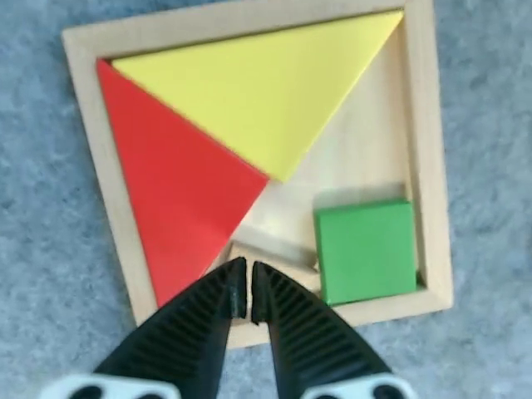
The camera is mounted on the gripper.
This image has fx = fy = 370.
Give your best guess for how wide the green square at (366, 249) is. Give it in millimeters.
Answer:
36 millimeters.
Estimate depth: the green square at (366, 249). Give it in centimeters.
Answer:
13.8 centimeters.
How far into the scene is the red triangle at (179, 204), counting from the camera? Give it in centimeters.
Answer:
13.1 centimeters.
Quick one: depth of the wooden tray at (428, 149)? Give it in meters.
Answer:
0.134 meters.
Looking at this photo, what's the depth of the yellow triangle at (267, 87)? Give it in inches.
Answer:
4.9 inches.
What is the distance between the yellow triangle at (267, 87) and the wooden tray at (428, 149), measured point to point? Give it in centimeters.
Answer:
6.1 centimeters.
